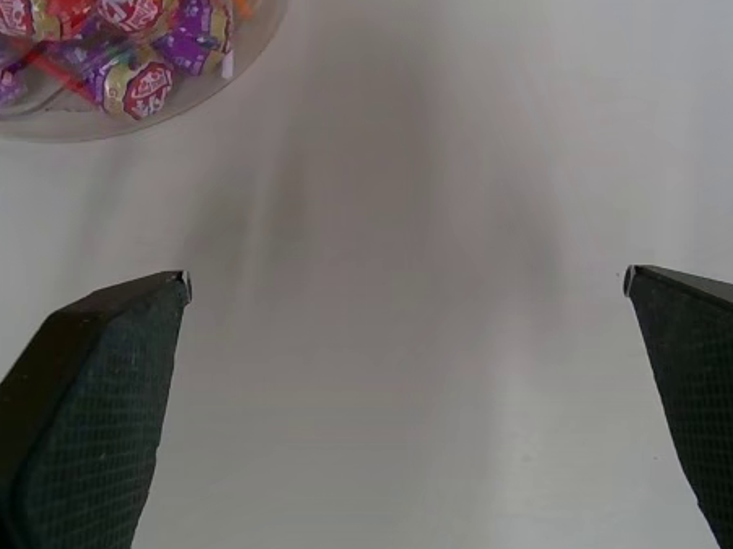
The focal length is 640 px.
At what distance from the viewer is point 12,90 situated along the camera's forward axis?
162 millimetres

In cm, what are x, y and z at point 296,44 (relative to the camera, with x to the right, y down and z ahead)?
(-2.1, -6.9, 18.9)

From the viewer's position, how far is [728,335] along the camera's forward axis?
7.5cm

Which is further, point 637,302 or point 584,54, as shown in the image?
point 584,54

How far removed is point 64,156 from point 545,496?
156mm

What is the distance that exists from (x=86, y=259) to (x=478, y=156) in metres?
0.11

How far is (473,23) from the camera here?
0.620ft

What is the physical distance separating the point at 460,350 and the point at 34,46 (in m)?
0.13

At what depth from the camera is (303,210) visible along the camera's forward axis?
6.98 inches

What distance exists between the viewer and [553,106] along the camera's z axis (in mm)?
181

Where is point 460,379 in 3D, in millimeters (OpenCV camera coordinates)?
(23, 25, 159)

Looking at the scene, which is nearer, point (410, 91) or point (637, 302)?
point (637, 302)

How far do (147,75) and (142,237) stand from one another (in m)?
0.04

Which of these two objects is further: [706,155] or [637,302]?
[706,155]

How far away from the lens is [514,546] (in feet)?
0.48

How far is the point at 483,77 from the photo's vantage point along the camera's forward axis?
18.4cm

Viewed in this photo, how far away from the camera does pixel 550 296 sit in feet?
0.54

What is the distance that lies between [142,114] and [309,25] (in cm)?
5.7

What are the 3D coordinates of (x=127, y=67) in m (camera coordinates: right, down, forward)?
(-0.061, -0.053, 0.163)

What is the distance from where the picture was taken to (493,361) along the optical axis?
0.524ft
